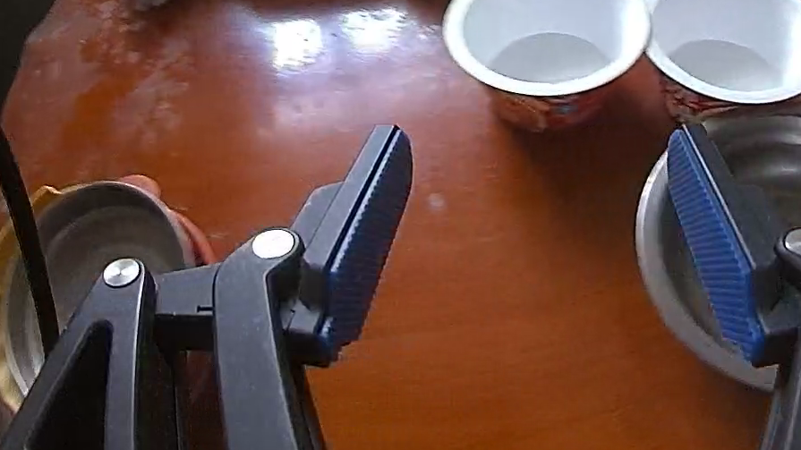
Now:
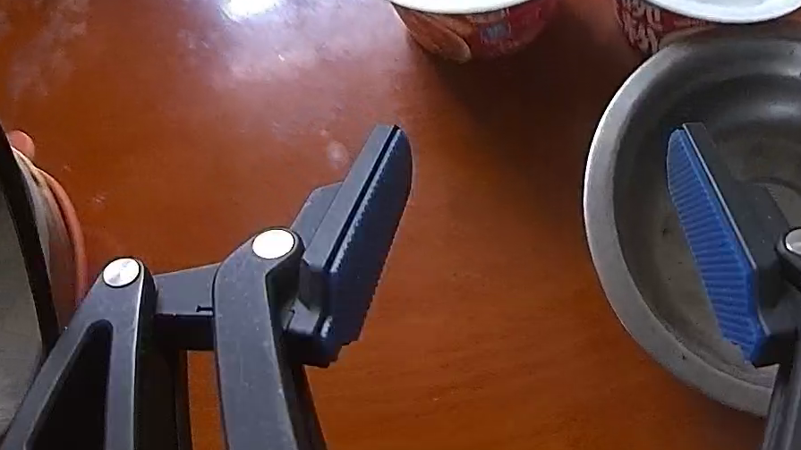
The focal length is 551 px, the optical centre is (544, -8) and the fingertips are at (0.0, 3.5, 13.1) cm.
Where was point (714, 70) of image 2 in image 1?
[739, 139]
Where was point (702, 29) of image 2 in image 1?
[729, 108]
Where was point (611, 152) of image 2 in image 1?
[658, 200]
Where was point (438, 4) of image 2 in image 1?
[522, 87]
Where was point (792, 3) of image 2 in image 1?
out of view
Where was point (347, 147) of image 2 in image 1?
[444, 196]
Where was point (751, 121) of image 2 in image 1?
[767, 179]
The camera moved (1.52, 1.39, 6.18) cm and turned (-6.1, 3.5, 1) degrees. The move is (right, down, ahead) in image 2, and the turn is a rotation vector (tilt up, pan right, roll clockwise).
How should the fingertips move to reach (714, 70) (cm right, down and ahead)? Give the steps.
In image 1: (739, 139)
Lens distortion: too large to triangulate
Estimated depth ≈ 19.6 cm
Right of the camera ≈ 6.3 cm
Down from the camera ≈ 2.9 cm
From the fingertips = (right, down, depth) − fingertips = (6.3, 2.9, 19.6) − (0.0, 3.5, 13.1) = (6.3, -0.6, 6.5) cm
Would the fingertips close on that exact spot? no
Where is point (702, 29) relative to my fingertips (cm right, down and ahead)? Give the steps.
In image 1: (729, 108)
Lens distortion: too large to triangulate
Estimated depth ≈ 20.3 cm
Right of the camera ≈ 6.0 cm
Down from the camera ≈ 1.4 cm
From the fingertips = (right, down, depth) − fingertips = (6.0, 1.4, 20.3) − (0.0, 3.5, 13.1) = (6.0, -2.1, 7.2) cm
Would the fingertips close on that exact spot? no
